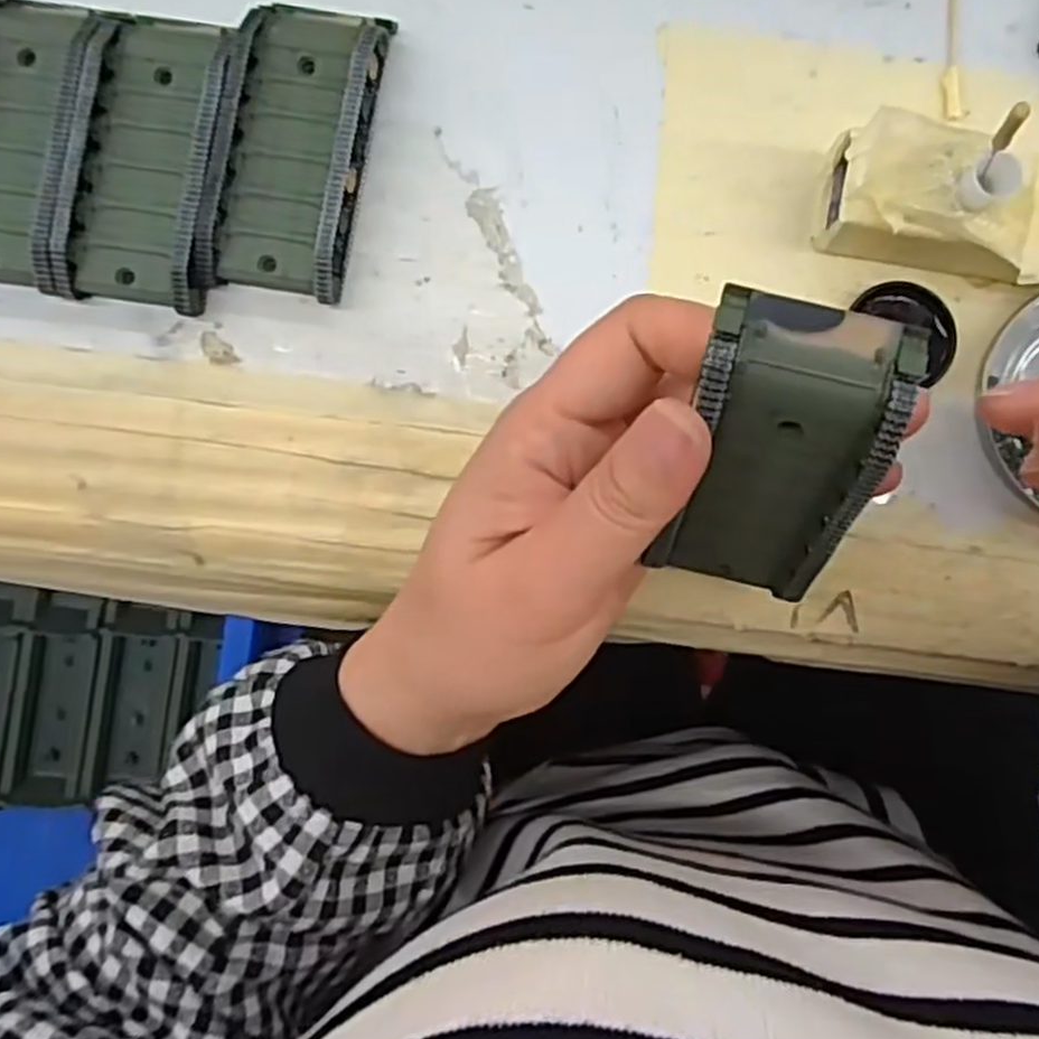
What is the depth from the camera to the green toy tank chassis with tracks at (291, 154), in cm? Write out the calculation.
Edges: (320, 12), (266, 289)
Actual size parallel to the image plane: about 9.1 cm
Size in pixels = sqrt((320 - 266)^2 + (289 - 12)^2) = 282 px
Focal length: about 870 px
Depth = focal length * actual size / size in pixels = 870 * 9.1 / 282 = 28.1 cm
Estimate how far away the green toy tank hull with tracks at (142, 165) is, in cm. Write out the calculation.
Edges: (166, 20), (133, 302)
Actual size parallel to the image plane: about 9.1 cm
Size in pixels = sqrt((166 - 133)^2 + (302 - 20)^2) = 284 px
Depth = focal length * actual size / size in pixels = 870 * 9.1 / 284 = 27.9 cm
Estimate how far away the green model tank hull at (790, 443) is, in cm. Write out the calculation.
Edges: (836, 309), (754, 587)
Actual size parallel to the image plane: about 6.9 cm
Size in pixels = sqrt((836 - 754)^2 + (587 - 309)^2) = 290 px
Depth = focal length * actual size / size in pixels = 870 * 6.9 / 290 = 20.7 cm
